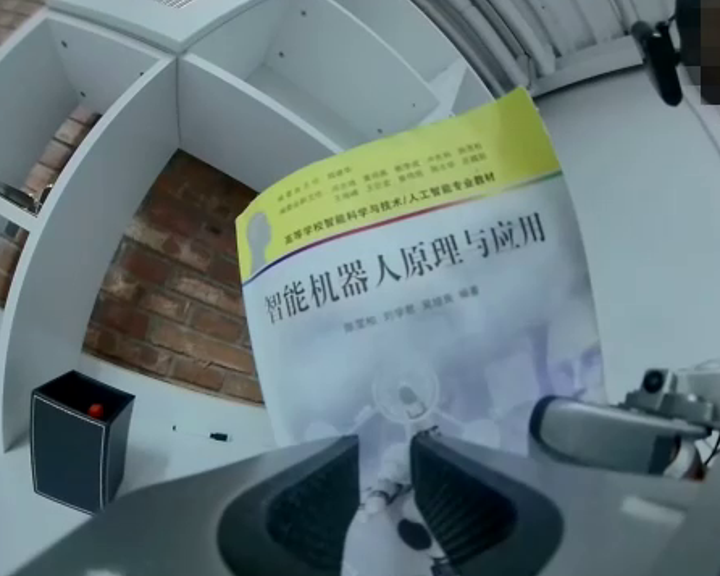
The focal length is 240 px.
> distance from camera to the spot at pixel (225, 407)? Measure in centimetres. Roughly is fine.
Around 45 cm.
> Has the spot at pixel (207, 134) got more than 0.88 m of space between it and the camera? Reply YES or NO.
NO.
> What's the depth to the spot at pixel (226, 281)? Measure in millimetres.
It's 515 mm away.
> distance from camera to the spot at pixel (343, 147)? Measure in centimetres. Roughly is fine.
60 cm, roughly.
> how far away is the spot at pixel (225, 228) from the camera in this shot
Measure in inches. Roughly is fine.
The spot at pixel (225, 228) sits about 20 in away.
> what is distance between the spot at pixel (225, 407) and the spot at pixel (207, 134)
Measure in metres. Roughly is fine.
That's roughly 0.52 m.
